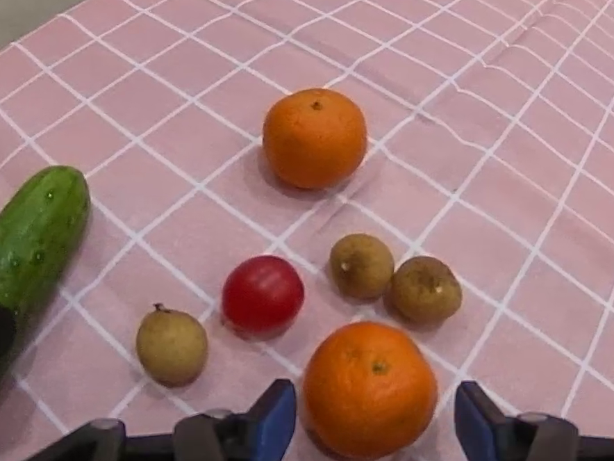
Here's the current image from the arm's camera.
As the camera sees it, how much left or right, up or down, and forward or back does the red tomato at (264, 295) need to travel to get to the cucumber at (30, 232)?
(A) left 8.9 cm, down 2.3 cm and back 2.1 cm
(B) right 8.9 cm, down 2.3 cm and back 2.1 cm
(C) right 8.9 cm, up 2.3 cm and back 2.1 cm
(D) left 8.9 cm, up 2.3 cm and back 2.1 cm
(D) left 8.9 cm, up 2.3 cm and back 2.1 cm

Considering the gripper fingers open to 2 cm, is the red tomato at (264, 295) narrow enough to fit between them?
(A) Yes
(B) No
(B) No

